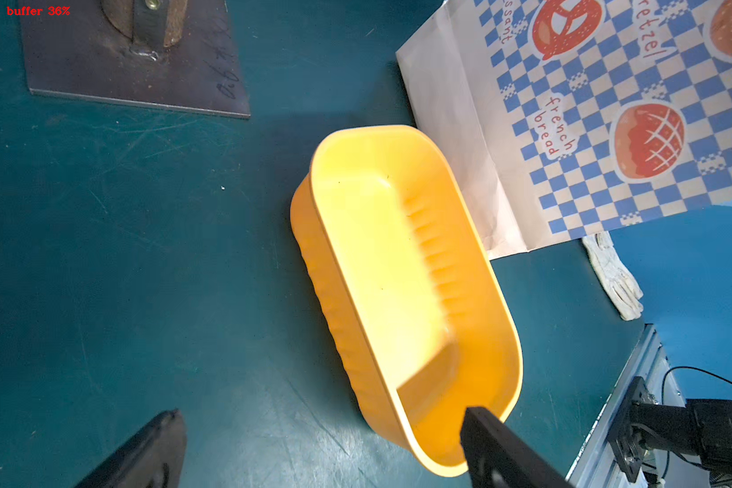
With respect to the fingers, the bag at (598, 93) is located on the right.
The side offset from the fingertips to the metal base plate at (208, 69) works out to 9.6 centimetres left.
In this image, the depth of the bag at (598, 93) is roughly 25.0 centimetres.
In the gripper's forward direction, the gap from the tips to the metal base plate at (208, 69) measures 21.1 centimetres.
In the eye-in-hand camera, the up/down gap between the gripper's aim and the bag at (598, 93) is 7.5 centimetres up.
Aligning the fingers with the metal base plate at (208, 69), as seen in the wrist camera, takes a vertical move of 9.0 centimetres up.
